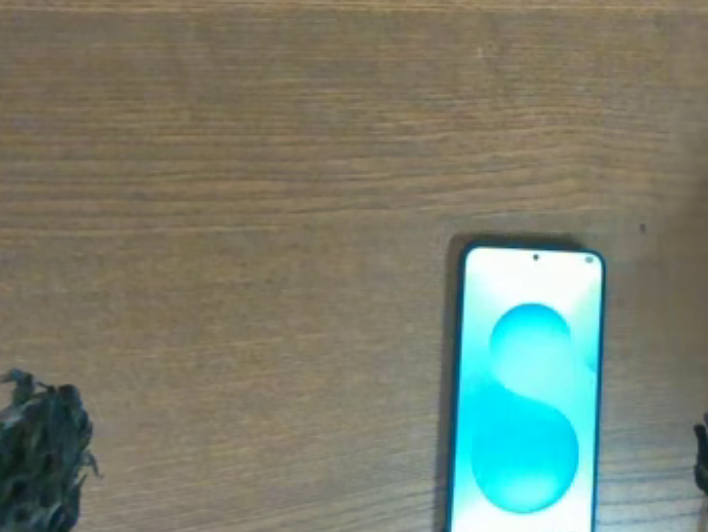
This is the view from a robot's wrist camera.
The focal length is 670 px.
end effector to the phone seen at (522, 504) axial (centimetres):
16
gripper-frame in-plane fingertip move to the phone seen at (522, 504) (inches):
right: 2 and down: 8
